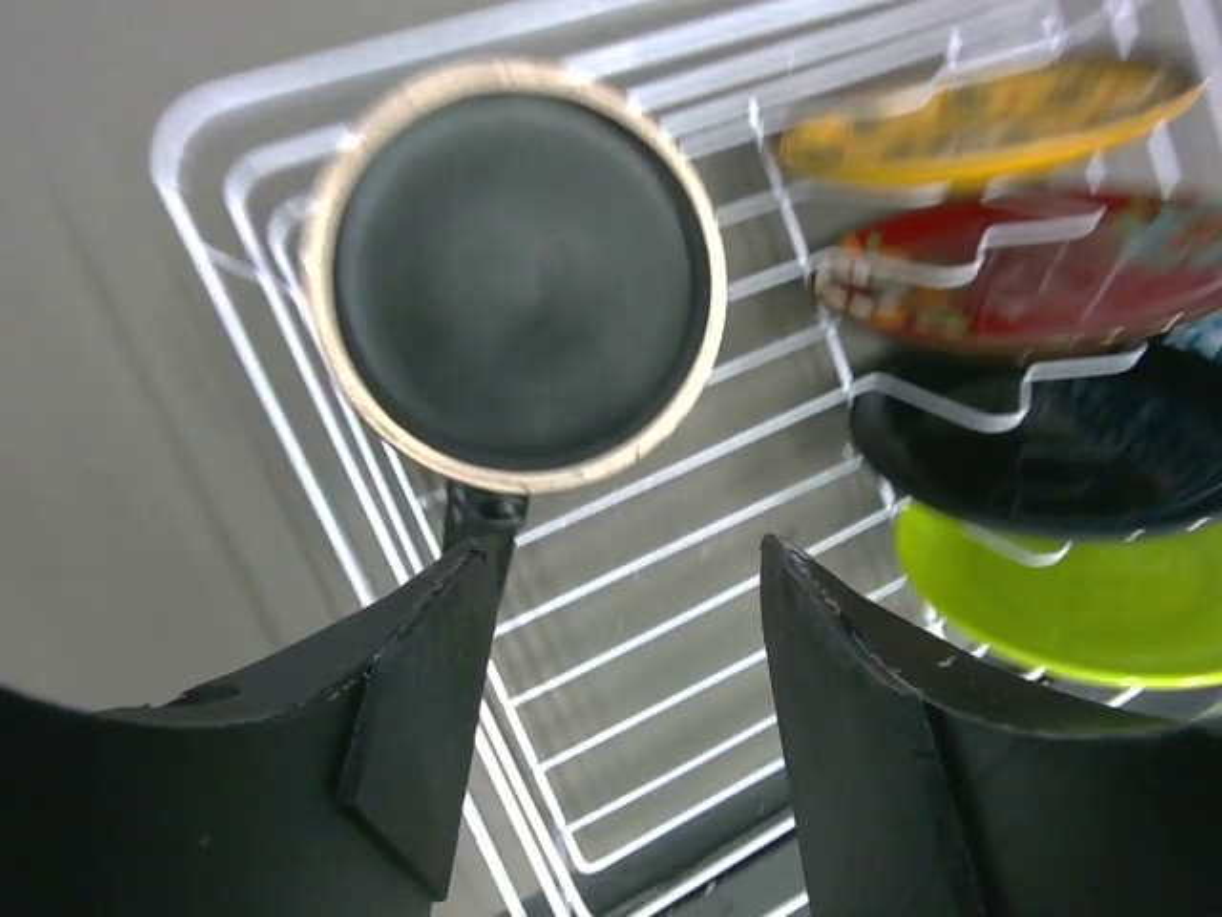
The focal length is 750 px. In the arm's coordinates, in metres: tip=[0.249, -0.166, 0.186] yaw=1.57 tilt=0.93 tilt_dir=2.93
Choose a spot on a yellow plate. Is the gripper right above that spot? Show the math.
Yellow plate: at (965, 134)
Where the gripper would land: (520, 516)
Offset right in the image ≈ 0.158 m
Offset up in the image ≈ 0.145 m
Image right, in the arm's axes = (cos(yaw), sin(yaw)) = (cos(1.57), sin(1.57)) = (0.001, 1.000)
Image up, in the arm's axes = (-sin(yaw), cos(yaw)) = (-1.000, 0.001)
Move = offset right * image right + offset up * image up = 0.158 * (0.001, 1.000) + 0.145 * (-1.000, 0.001) = (-0.145, 0.158) m
New position = tip + move = (0.249, -0.166) + (-0.145, 0.158) = (0.104, -0.008) m
Length of the move = sqrt((-0.145)^2 + 0.158^2) = 0.214 m
Lined up (within 0.02 m)? 0.214 >= 0.02, so no
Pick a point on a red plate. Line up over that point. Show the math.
Red plate: at (1135, 276)
Where the gripper would land: (520, 516)
Offset right in the image ≈ 0.197 m
Offset up in the image ≈ 0.085 m
Image right, in the arm's axes = (cos(yaw), sin(yaw)) = (cos(1.57), sin(1.57)) = (0.001, 1.000)
Image up, in the arm's axes = (-sin(yaw), cos(yaw)) = (-1.000, 0.001)
Move = offset right * image right + offset up * image up = 0.197 * (0.001, 1.000) + 0.085 * (-1.000, 0.001) = (-0.085, 0.197) m
New position = tip + move = (0.249, -0.166) + (-0.085, 0.197) = (0.164, 0.031) m
Length of the move = sqrt((-0.085)^2 + 0.197^2) = 0.215 m
Lined up before moving (within 0.02 m)? 0.215 >= 0.02, so no
